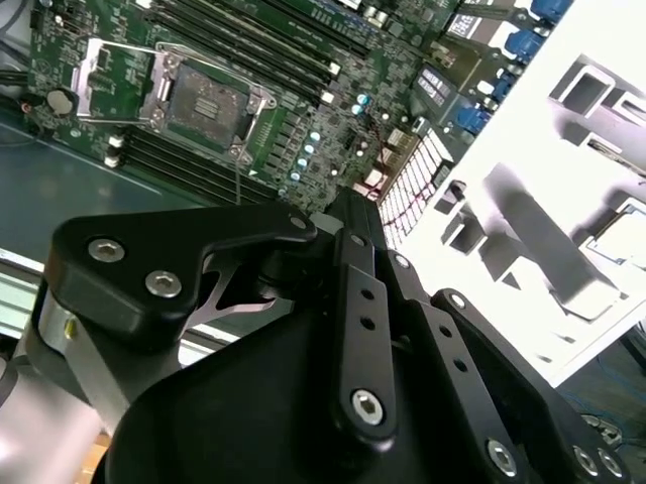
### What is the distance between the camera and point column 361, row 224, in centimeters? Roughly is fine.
14 cm

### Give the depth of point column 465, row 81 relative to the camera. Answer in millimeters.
217 mm

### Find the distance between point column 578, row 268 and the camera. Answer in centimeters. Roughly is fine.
28 cm

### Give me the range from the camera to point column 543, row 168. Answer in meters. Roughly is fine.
0.37 m

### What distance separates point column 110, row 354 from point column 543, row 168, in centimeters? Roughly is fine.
39 cm

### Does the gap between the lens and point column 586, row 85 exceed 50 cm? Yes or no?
No

